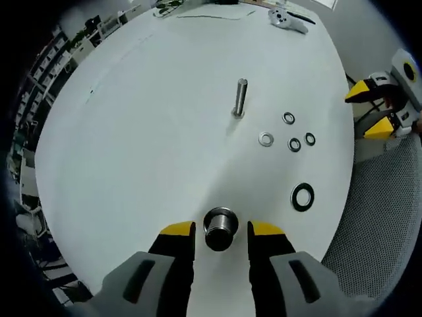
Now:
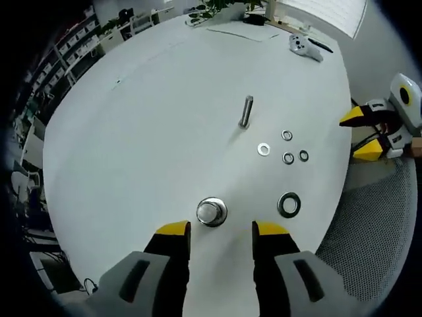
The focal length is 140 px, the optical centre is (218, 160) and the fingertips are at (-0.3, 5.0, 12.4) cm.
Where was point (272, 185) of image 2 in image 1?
[282, 177]
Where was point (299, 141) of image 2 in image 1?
[302, 124]
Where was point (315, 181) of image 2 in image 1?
[325, 166]
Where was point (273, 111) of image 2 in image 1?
[269, 92]
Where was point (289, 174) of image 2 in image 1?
[297, 163]
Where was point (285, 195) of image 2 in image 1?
[297, 186]
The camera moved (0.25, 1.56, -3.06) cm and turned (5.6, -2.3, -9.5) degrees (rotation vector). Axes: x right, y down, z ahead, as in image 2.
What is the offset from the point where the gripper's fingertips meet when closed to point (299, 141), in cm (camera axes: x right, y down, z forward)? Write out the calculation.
Same point in image 1: (302, 124)
Lens distortion: too large to triangulate
Depth ~ 20.0 cm
Right of the camera ~ 13.1 cm
Down from the camera ~ -3.1 cm
From the fingertips = (right, down, depth) - fingertips = (13.1, -3.1, 20.0) - (-0.3, 5.0, 12.4) = (13.4, -8.1, 7.6) cm
Between the fingers? no
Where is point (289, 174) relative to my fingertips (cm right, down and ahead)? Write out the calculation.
Same point in image 1: (297, 163)
Lens distortion: large, but it mostly cancels out here
Without the rotation = (297, 163) rotated by (-5.6, 2.3, 9.5) degrees = (303, 191)
Disparity in y = 191 - 174 = 17 px
Pixels from centre = 191 - 160 = 31 px
Depth = (focal length * move down - pixels from centre * move ahead) / disparity = (140 * 1.56 - 31 * (-3.06)) / 17 = (218.4 - (-94.86)) / 17 = 313.26 / 17 = 18.4 cm
Right of the camera ~ 10.2 cm
Down from the camera ~ 2.0 cm
From the fingertips = (right, down, depth) - fingertips = (10.2, 2.0, 18.4) - (-0.3, 5.0, 12.4) = (10.5, -3.0, 6.0) cm
Between the fingers? no
